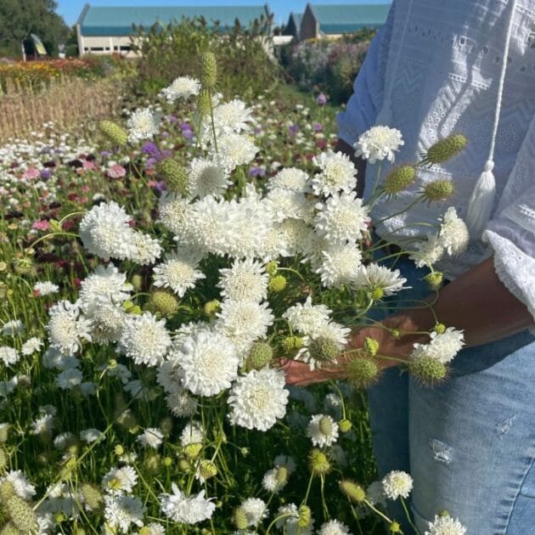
Prompt: How far is it from the white tassel seen at (481, 201) over to the green seed pod seen at (445, 149)?
1: 93 millimeters
2: 53 millimeters
Response: 1

Prompt: For a two-finger grasp, how wide is the green seed pod seen at (445, 149)?
Response: 19 millimeters

Prompt: How long is the white tassel at its longest point?
1: 50 millimeters
2: 81 millimeters
Response: 2

Prompt: What gripper opening do I need for the white tassel?
Response: 24 millimeters

Prompt: real length of the green seed pod seen at (445, 149)?
1: 48 millimeters
2: 69 millimeters
Response: 1

Prompt: The white scabiosa flower seen at (206, 363) width?
1: 57 millimeters
2: 30 millimeters
Response: 1

